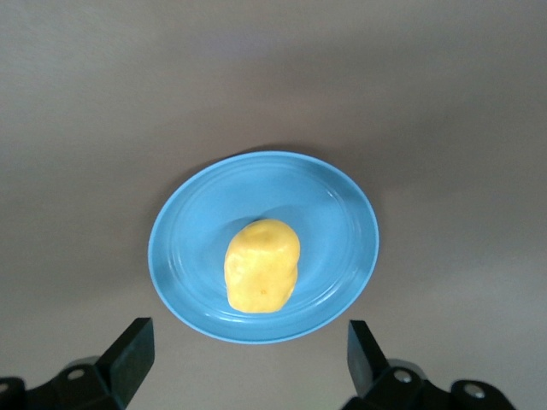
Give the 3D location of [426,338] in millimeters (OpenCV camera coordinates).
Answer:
(180, 158, 392)

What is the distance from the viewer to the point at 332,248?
1.016 feet

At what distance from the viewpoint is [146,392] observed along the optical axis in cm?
38.2

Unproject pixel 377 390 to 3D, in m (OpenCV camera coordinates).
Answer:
(0.031, 0.055, 0.099)

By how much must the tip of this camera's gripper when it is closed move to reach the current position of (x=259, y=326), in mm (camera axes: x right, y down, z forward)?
(-6, 64, 174)

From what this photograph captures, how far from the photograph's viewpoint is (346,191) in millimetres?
282

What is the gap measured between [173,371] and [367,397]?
0.339 m

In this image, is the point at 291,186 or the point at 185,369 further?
the point at 185,369

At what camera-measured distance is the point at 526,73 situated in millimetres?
263

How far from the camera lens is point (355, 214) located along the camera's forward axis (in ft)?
0.957

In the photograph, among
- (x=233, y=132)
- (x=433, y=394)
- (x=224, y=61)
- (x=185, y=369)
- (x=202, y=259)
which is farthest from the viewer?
(x=185, y=369)

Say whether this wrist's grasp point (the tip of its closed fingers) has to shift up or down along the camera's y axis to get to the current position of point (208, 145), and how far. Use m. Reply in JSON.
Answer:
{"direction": "up", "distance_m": 0.108}

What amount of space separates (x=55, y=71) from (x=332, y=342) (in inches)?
14.28

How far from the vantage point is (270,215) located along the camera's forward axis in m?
0.290

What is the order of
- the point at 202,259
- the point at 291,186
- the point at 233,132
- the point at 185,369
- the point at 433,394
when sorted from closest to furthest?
the point at 433,394 < the point at 233,132 < the point at 291,186 < the point at 202,259 < the point at 185,369

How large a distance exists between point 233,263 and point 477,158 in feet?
0.762

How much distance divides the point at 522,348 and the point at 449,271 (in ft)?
0.627

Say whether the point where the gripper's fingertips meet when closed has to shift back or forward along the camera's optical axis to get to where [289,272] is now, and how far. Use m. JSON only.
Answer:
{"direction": "forward", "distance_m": 0.102}

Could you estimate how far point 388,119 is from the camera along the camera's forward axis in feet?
0.875

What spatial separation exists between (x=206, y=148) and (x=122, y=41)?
0.298ft

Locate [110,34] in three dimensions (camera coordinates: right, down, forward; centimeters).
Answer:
(-11.1, -11.5, 22.0)

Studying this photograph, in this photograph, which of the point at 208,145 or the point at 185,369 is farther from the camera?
the point at 185,369

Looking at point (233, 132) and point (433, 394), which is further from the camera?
point (233, 132)

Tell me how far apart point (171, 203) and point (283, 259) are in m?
0.100

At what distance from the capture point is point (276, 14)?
22.5 centimetres

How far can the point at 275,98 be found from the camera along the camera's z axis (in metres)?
0.250

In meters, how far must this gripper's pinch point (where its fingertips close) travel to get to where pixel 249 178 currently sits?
0.137
